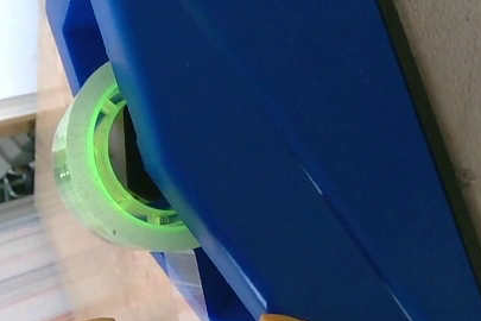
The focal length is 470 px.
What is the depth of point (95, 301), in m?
0.61
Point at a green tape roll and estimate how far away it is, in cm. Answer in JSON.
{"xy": [100, 171], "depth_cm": 9.4}
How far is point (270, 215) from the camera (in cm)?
9.0
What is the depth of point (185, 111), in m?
0.09
